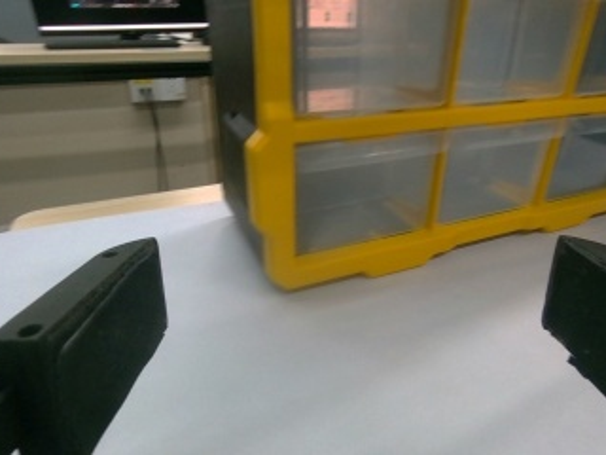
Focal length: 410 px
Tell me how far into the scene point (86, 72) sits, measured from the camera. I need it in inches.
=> approx. 39.3in
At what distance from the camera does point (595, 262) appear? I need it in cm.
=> approx. 8.0cm
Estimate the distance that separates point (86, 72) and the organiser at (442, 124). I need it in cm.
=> approx. 99.2cm
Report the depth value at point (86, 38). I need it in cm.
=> approx. 154.5cm
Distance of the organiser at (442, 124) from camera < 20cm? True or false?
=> false
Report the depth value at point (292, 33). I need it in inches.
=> approx. 8.7in
